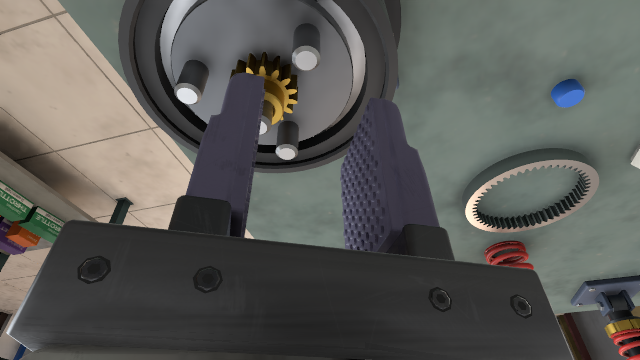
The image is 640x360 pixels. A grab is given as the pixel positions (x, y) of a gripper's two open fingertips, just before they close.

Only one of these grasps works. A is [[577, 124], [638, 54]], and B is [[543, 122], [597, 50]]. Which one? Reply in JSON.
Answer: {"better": "B", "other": "misses"}

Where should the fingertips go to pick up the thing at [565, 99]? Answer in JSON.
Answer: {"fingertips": [[537, 107], [596, 71]]}

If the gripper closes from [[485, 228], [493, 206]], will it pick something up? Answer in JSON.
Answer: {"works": true}

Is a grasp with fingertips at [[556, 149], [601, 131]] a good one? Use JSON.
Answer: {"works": false, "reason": "finger_hits_object"}

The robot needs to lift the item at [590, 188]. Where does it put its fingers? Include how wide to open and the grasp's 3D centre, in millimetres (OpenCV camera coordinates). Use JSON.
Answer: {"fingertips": [[565, 177], [606, 163]], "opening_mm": 34, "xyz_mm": [249, -8, 336]}

